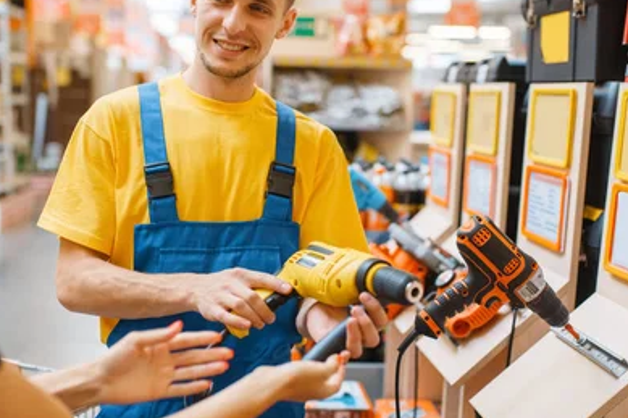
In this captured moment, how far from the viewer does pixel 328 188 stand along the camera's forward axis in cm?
188

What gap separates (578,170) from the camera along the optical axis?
1.96 metres

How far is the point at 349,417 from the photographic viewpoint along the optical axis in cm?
304

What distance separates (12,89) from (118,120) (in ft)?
27.0

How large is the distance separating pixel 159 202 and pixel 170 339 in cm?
47

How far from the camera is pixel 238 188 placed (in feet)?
5.68

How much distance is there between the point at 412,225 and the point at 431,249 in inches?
24.2

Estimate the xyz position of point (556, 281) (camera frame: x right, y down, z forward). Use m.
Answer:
(0.65, 0.20, 2.04)

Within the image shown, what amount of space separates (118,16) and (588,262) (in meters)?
13.6

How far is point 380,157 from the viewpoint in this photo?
4974 millimetres

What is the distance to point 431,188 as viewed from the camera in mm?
3290

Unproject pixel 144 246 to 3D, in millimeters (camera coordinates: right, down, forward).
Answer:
(-392, 86, 1667)

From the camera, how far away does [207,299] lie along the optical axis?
149 centimetres

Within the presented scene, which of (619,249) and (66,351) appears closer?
(619,249)

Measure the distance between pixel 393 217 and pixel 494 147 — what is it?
97cm

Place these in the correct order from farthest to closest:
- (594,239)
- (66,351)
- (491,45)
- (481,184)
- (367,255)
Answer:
1. (491,45)
2. (66,351)
3. (481,184)
4. (594,239)
5. (367,255)

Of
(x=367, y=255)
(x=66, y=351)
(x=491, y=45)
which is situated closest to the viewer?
(x=367, y=255)

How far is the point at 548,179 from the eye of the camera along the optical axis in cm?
209

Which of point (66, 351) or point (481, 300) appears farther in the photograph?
point (66, 351)

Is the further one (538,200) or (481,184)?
(481,184)

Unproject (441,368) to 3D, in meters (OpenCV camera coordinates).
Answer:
(0.37, 0.47, 2.19)

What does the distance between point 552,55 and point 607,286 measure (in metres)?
0.80

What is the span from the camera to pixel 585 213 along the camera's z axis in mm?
2146
